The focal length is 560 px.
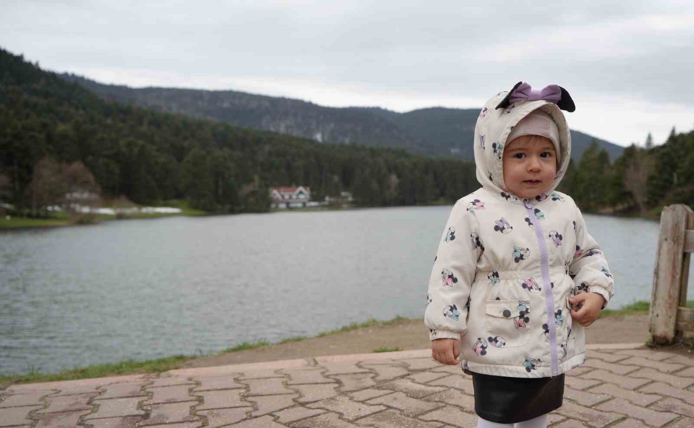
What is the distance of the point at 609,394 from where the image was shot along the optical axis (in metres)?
3.44

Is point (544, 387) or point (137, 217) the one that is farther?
point (137, 217)

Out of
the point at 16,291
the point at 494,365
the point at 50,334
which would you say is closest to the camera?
the point at 494,365

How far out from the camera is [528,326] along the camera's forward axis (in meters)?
2.04

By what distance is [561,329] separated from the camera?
6.83 ft

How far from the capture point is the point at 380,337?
6.29 meters

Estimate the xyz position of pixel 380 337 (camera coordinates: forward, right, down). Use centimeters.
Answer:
(624, 37, 138)

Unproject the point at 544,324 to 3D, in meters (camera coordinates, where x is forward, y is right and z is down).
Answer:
(2.05, 0.72, 0.40)

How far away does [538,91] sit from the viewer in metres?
2.12

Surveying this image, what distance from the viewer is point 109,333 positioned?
12.6 metres

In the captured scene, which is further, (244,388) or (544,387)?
(244,388)

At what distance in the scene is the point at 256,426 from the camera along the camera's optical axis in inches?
120

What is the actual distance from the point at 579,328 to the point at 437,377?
5.99 feet

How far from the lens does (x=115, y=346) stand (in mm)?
11414

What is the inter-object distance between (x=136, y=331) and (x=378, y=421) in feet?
36.0

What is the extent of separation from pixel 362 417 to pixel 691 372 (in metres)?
2.49

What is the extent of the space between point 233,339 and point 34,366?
11.7 ft

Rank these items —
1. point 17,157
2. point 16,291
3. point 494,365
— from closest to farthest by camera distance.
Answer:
point 494,365 < point 16,291 < point 17,157

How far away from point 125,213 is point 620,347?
76.5m

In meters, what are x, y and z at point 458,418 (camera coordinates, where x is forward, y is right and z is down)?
(3.08, 0.61, 1.12)

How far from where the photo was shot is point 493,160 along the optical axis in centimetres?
214

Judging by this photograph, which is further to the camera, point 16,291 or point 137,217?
point 137,217

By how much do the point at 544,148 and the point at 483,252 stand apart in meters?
0.47
